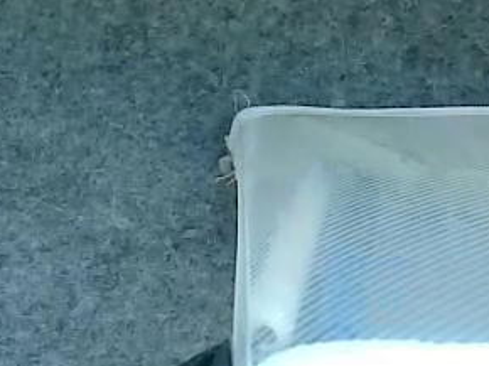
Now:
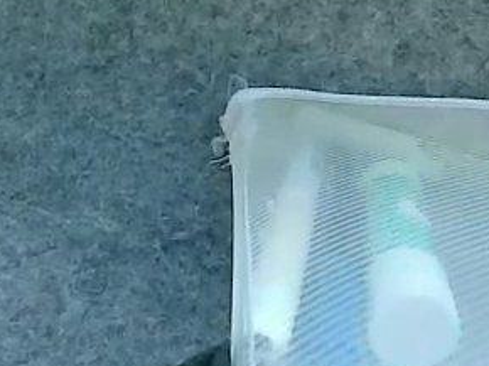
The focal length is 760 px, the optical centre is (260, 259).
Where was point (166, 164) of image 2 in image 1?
[177, 163]
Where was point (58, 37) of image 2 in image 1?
[73, 38]
